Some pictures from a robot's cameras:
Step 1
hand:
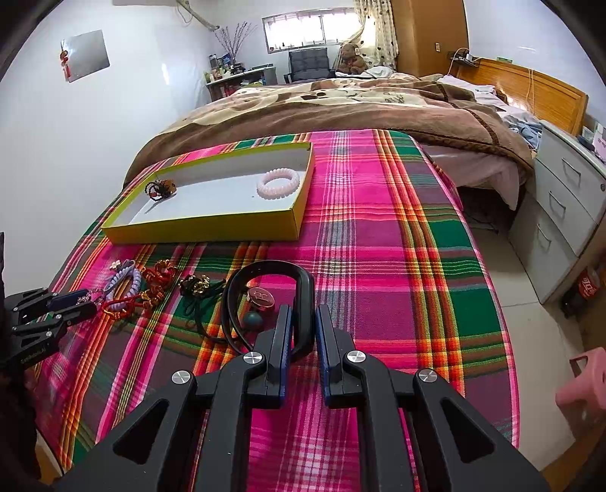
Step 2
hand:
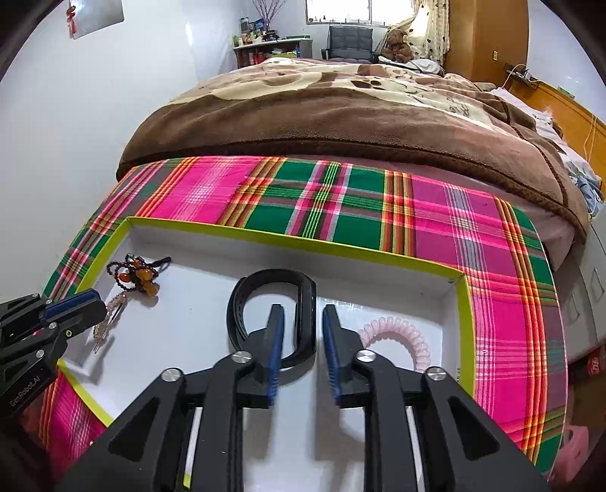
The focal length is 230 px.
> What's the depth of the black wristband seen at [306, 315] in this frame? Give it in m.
0.126 m
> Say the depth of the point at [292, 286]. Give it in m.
0.156 m
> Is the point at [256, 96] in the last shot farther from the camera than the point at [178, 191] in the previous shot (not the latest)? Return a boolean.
true
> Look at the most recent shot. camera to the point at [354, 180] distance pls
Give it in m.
0.227 m
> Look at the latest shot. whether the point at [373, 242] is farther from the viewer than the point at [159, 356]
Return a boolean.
true
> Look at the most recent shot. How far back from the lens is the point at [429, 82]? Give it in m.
0.778 m
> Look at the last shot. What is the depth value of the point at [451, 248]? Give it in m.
0.169 m
